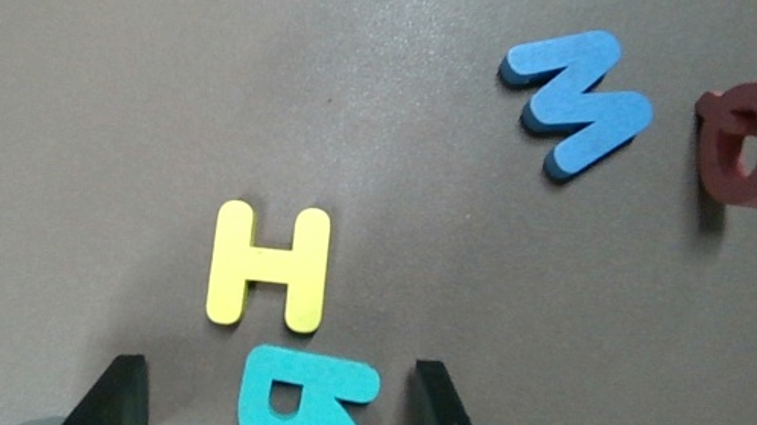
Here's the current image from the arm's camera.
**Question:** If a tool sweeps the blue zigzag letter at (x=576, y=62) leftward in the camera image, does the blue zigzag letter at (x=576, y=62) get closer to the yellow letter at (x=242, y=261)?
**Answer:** Yes

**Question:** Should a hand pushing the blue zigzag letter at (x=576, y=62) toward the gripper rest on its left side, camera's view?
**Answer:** No

